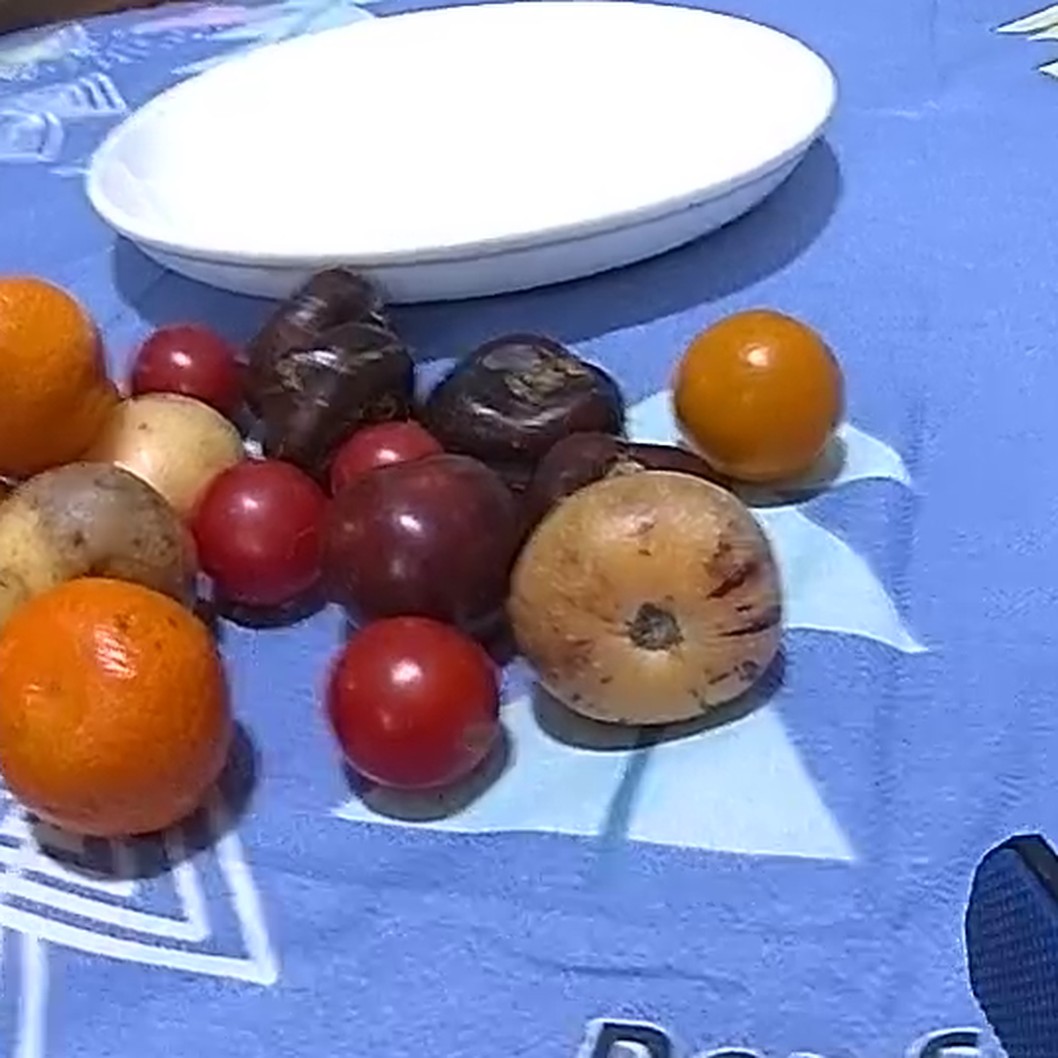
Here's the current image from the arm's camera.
Should I advise someone starting from the small orange located at x=101, y=702 to search to the left in the image for the red tomato located at x=406, y=694? no
If the small orange located at x=101, y=702 were pushed directly toward the centre of the photo, which way would it move in the image, left or right? right
